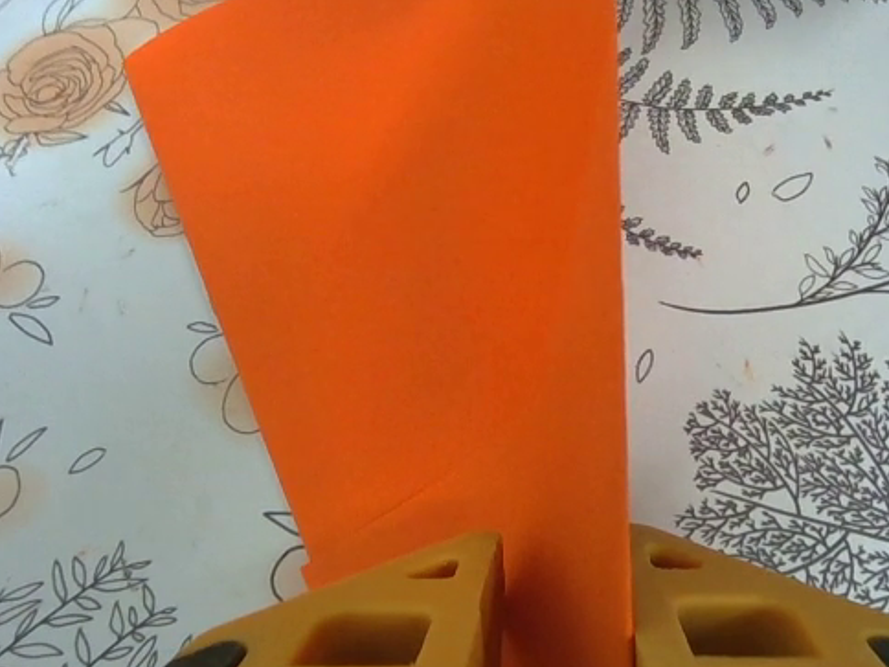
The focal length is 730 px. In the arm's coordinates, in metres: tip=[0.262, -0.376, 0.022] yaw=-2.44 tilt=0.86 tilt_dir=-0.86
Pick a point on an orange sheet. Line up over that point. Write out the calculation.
Orange sheet: at (382, 129)
Going straight down, the gripper lands at: (554, 563)
Offset right in the picture ≈ -0.028 m
Offset up in the picture ≈ 0.071 m
Picture right, in the arm's axes = (cos(yaw), sin(yaw)) = (cos(-2.44), sin(-2.44)) = (-0.764, -0.645)
Picture up, in the arm's axes = (-sin(yaw), cos(yaw)) = (0.645, -0.764)
Move = offset right * picture right + offset up * picture up = -0.028 * (-0.764, -0.645) + 0.071 * (0.645, -0.764) = (0.067, -0.036) m
New position = tip + move = (0.262, -0.376) + (0.067, -0.036) = (0.329, -0.412) m
Distance to move = sqrt(0.067^2 + (-0.036)^2) = 0.076 m
Lined up before moving (within 0.02 m)? 0.076 >= 0.02, so no
